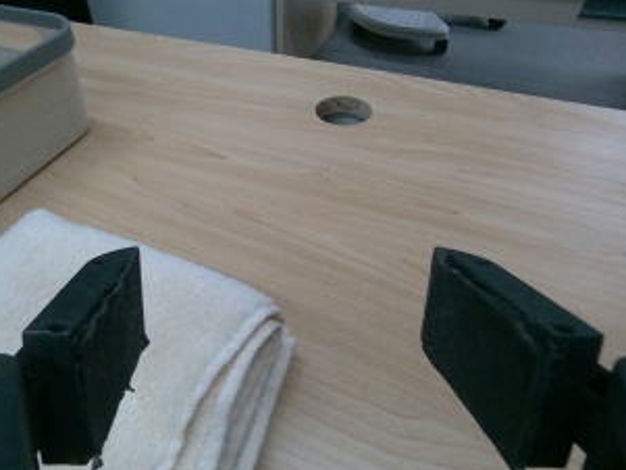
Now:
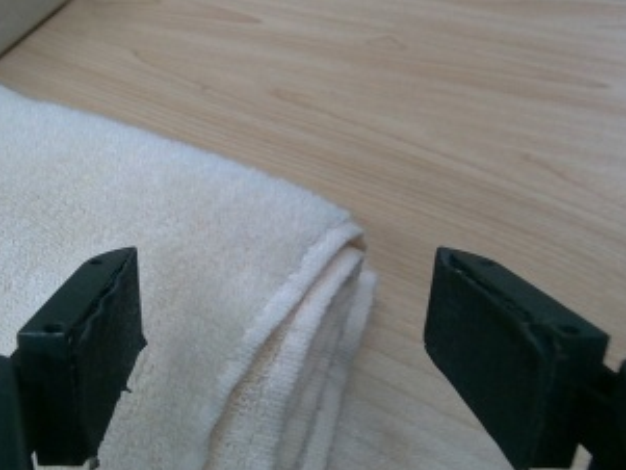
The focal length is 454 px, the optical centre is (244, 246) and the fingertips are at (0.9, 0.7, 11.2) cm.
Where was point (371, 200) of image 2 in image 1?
[298, 289]
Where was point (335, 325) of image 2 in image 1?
[264, 368]
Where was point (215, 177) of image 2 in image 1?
[192, 277]
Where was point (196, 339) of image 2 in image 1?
[178, 373]
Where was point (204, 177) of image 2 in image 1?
[185, 277]
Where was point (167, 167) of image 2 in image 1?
[162, 271]
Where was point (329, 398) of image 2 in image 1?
[261, 415]
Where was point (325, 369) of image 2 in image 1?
[258, 396]
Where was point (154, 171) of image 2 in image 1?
[154, 273]
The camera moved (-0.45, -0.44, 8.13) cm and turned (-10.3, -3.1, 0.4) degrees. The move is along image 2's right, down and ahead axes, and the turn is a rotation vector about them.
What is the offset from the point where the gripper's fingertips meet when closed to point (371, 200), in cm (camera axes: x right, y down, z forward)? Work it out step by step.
In image 1: (298, 289)
Lens distortion: small
Corrected for the turn = (298, 289) rotated by (10.3, 3.1, -0.4) degrees = (323, 207)
Parallax in x = 323 - 371 = -48 px
Pixels from centre = 323 - 244 = 79 px
Depth = (focal length * move right - pixels from centre * move ahead) / parallax = (454 * (-0.45) - 79 * 8.13) / (-48) = (-204.3 - 642.27) / (-48) = -846.57 / (-48) = 17.6 cm
Right of the camera = (x - centre x) * depth / focal length = (371 - 244) * 17.6 / 454 = 4.9 cm
Down from the camera = (y - centre y) * depth / focal length = (200 - 246) * 17.6 / 454 = -1.8 cm
Offset = (right, down, depth) - fingertips = (4.9, -1.8, 17.6) - (0.9, 0.7, 11.2) = (4.0, -2.5, 6.4) cm
Would closing now pinch that exact spot? no
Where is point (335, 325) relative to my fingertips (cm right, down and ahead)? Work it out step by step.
In image 1: (264, 368)
Lens distortion: small
Corrected for the turn = (264, 368) rotated by (10.3, 3.1, -0.4) degrees = (288, 284)
Parallax in x = 288 - 335 = -47 px
Pixels from centre = 288 - 244 = 44 px
Depth = (focal length * move right - pixels from centre * move ahead) / parallax = (454 * (-0.45) - 44 * 8.13) / (-47) = (-204.3 - 357.72) / (-47) = -562.02 / (-47) = 12.0 cm
Right of the camera = (x - centre x) * depth / focal length = (335 - 244) * 12.0 / 454 = 2.4 cm
Down from the camera = (y - centre y) * depth / focal length = (325 - 246) * 12.0 / 454 = 2.1 cm
Offset = (right, down, depth) - fingertips = (2.4, 2.1, 12.0) - (0.9, 0.7, 11.2) = (1.5, 1.4, 0.8) cm
Would closing now pinch that exact spot? maybe
